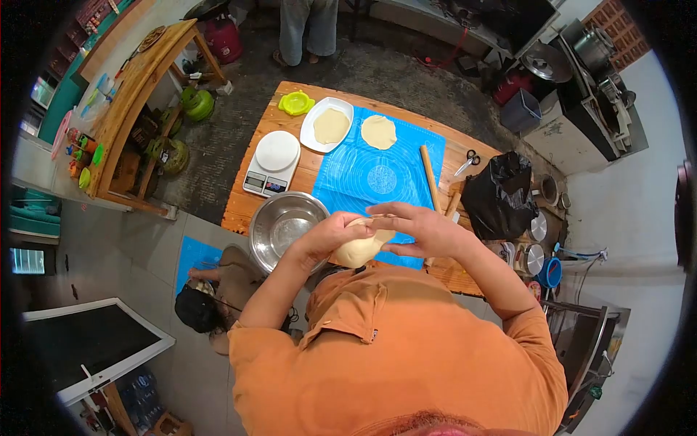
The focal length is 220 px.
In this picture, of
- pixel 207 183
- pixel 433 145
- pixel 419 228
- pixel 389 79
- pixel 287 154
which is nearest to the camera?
pixel 419 228

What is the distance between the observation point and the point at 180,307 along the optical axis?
2.197 feet

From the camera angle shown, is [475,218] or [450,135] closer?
[475,218]

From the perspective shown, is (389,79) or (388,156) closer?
(388,156)

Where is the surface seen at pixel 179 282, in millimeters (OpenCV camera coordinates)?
(-1303, 486, 1241)

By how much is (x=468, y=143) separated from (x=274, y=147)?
705mm

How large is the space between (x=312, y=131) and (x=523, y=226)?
77.6 cm

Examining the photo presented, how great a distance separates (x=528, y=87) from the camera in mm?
1296

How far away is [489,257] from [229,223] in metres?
0.699

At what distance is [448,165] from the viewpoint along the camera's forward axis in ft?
2.411

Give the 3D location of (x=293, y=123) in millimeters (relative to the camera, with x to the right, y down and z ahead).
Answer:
(-205, -319, 695)

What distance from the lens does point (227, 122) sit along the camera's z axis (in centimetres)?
139.3

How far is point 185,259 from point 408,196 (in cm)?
155.9

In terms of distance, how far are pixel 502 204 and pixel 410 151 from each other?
1.148ft

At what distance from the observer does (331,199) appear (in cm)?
68.3

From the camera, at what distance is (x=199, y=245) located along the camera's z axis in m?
1.304

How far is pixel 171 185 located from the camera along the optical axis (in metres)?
1.263

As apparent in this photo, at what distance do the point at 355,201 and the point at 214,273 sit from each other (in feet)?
3.092

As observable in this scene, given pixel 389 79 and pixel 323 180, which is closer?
pixel 323 180

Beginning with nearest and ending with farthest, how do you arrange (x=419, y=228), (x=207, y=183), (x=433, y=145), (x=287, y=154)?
(x=419, y=228), (x=287, y=154), (x=433, y=145), (x=207, y=183)

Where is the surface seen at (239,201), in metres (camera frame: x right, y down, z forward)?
(-0.358, -0.049, 0.639)

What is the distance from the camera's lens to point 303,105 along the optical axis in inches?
27.24

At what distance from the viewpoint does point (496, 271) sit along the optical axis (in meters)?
0.317
